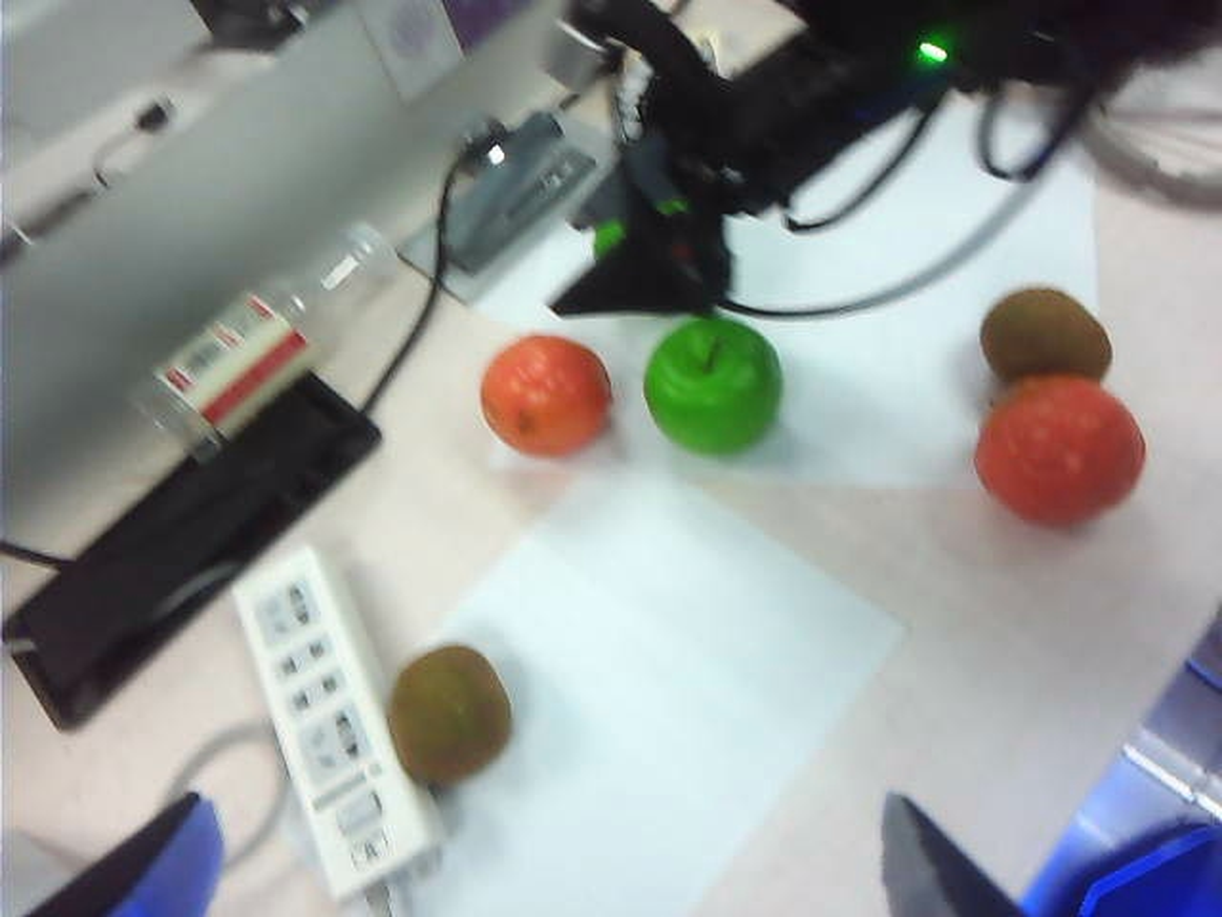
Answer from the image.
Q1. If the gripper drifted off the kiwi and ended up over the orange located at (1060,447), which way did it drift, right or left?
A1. Right.

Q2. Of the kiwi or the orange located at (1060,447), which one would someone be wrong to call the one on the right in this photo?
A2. The kiwi.

